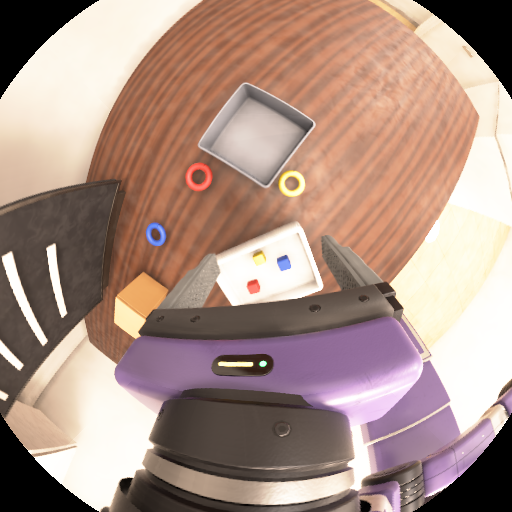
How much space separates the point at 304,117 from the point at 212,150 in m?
0.203

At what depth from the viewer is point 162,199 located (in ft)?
1.303

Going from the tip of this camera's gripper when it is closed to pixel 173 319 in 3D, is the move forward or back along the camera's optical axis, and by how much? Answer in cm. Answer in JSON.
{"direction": "back", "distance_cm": 11.1}

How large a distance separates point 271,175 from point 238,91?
19.1cm

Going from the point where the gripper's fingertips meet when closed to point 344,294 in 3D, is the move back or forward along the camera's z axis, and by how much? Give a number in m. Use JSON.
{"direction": "back", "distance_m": 0.118}

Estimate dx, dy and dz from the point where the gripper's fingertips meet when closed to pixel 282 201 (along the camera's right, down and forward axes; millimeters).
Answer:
(45, -118, 194)

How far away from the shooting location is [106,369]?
84.7cm

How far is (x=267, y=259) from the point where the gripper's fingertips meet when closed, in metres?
0.229

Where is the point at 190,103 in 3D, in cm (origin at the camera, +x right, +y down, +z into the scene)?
(-15.3, -35.5, 29.6)

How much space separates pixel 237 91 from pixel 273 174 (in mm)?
190

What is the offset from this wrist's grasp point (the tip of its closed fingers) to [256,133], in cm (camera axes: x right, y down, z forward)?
(-1.2, -25.6, 13.4)

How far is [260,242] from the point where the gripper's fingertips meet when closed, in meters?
0.179

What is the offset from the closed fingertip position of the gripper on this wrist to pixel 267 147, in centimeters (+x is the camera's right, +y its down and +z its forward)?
(1.1, -22.5, 14.5)

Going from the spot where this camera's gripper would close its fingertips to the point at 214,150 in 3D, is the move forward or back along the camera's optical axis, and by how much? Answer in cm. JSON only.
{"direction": "forward", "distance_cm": 15.5}

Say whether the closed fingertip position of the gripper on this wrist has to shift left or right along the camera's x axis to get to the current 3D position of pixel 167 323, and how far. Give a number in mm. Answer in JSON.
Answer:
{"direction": "left", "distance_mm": 53}

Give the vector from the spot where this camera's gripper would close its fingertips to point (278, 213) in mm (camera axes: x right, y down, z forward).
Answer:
(37, -93, 206)

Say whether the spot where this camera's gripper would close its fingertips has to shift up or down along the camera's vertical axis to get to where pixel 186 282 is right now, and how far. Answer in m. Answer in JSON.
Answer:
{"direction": "down", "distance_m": 0.021}

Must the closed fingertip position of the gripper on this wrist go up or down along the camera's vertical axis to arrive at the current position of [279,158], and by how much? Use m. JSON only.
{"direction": "up", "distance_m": 0.203}

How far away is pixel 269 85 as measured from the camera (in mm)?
271

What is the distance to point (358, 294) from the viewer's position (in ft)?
0.213
